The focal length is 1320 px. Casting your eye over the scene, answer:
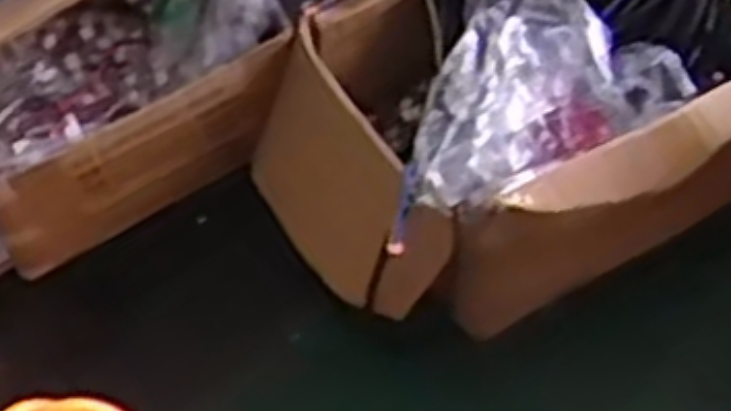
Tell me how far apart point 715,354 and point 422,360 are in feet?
1.123

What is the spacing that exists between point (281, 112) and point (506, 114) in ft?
0.849

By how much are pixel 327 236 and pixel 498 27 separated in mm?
306

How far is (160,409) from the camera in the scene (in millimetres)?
1538

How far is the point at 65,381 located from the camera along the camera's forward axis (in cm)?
157.5

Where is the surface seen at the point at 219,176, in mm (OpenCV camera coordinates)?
(-170, -34, 1567)

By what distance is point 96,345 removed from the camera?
5.142ft

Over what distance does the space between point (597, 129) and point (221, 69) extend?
1.413 feet

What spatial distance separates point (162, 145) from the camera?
1466 mm

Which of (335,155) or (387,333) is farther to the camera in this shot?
(387,333)

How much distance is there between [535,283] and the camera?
1.513m

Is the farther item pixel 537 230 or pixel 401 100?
pixel 401 100

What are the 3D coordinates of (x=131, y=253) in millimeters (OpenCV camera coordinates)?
(-275, 55, 1595)

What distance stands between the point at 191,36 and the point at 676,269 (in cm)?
61.0

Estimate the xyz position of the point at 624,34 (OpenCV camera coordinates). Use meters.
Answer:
(0.339, -0.224, 1.694)

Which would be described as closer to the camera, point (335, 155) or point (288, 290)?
point (335, 155)

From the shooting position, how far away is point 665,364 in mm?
1484

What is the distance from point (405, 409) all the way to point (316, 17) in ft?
1.528

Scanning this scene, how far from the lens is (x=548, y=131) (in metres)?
1.450

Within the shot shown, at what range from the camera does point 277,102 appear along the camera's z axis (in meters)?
1.498

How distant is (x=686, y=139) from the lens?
1416 mm
